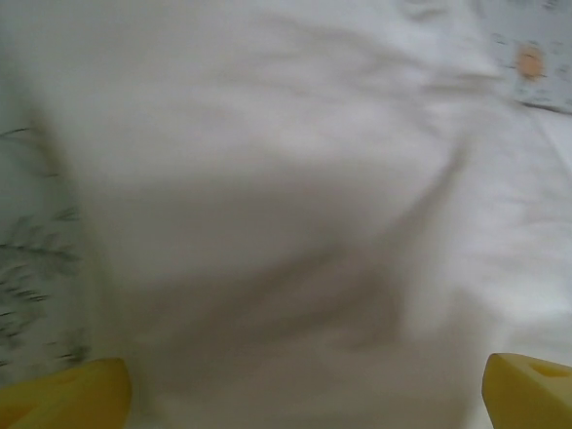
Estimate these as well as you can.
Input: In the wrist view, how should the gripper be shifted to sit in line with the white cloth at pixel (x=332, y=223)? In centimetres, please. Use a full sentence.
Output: To aim the arm at the white cloth, jog it 0.9 cm right and 2.0 cm up.
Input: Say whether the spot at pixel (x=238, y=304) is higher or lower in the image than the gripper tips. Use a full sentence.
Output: In the image, the spot at pixel (x=238, y=304) appears higher than the gripper tips.
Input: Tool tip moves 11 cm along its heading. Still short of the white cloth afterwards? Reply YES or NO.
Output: NO
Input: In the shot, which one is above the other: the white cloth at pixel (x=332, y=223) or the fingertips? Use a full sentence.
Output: In the shot, the white cloth at pixel (x=332, y=223) is above the fingertips.
